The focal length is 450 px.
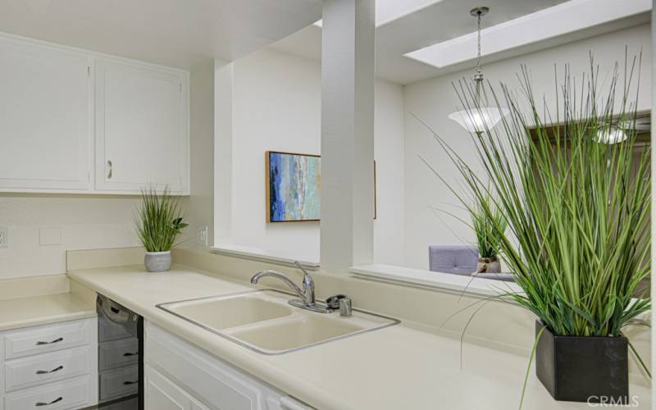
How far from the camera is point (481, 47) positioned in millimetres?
3604

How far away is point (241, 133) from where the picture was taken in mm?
3285

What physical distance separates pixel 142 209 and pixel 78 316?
839 millimetres

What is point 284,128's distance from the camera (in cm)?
356

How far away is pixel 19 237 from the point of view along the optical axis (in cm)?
243

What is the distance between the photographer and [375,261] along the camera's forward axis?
423 cm

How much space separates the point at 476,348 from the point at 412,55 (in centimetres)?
299

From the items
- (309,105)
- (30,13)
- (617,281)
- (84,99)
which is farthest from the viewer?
(309,105)

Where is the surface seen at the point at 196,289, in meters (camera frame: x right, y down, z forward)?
(-0.60, 0.38, 2.03)

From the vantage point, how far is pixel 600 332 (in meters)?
0.85

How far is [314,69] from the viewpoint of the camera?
3785mm

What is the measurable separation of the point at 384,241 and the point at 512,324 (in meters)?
3.16

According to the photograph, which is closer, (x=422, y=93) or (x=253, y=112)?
(x=253, y=112)

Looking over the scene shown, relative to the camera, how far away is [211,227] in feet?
8.45

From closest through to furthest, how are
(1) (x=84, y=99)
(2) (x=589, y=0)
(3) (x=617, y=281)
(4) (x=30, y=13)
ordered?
(3) (x=617, y=281)
(4) (x=30, y=13)
(1) (x=84, y=99)
(2) (x=589, y=0)

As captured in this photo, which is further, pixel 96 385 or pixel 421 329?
pixel 96 385

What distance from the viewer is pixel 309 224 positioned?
370 centimetres

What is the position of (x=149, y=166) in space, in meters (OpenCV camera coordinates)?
(-1.05, -0.23, 2.61)

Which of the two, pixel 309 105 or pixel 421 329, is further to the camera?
pixel 309 105

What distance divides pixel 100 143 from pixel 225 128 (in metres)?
0.68

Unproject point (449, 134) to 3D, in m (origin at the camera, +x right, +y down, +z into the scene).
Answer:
(1.15, -0.66, 4.20)

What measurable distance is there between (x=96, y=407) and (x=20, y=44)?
1.82m

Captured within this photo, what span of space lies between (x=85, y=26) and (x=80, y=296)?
55.1 inches
